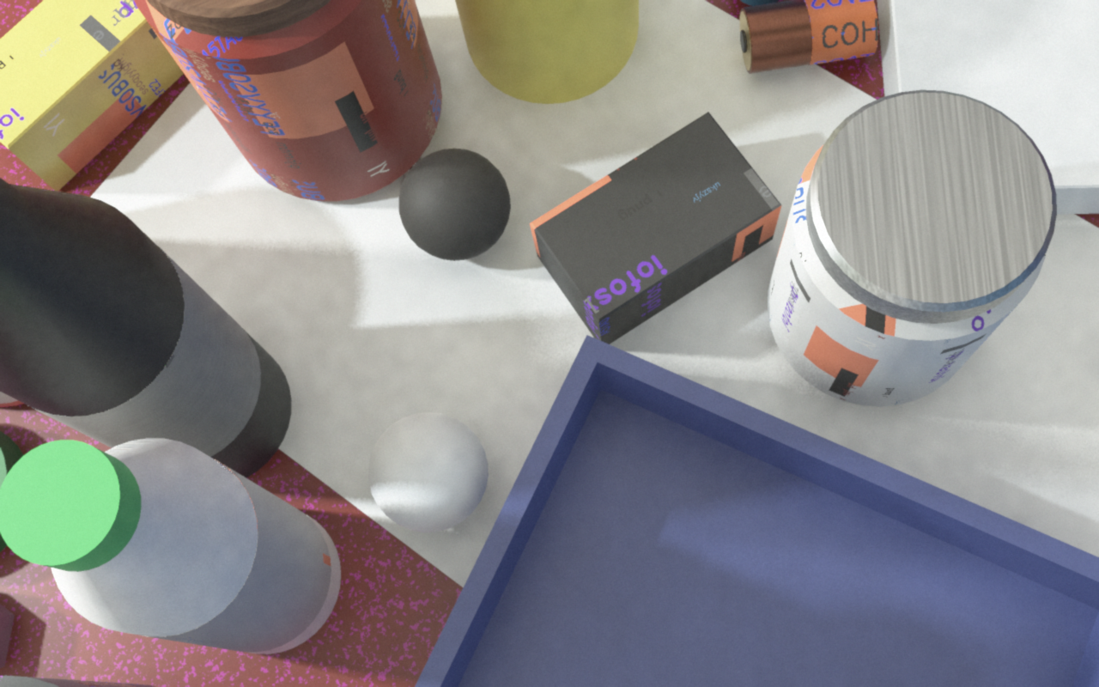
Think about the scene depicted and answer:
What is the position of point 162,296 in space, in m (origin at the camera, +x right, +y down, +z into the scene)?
(-0.109, -0.013, 0.342)

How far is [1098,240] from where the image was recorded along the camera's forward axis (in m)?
0.464

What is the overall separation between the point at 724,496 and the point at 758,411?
0.146 feet

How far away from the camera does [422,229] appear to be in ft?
1.475

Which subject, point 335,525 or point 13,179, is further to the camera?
point 13,179

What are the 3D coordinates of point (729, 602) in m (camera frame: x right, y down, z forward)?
(0.064, 0.092, 0.431)

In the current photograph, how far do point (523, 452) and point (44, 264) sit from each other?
0.664 ft

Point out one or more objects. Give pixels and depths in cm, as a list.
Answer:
- box (656, 228): 44.1 cm
- battery (806, 33): 47.2 cm

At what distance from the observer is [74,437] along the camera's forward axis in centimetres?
47.2

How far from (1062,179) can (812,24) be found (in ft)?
0.362

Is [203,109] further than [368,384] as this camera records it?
Yes

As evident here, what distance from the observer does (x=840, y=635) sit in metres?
0.425

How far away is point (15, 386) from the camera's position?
326 millimetres

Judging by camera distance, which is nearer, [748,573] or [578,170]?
[748,573]

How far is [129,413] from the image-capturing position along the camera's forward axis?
35.9 centimetres

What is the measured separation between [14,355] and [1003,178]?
0.282 meters

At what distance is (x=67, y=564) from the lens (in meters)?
0.285

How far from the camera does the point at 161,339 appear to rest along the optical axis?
0.346m
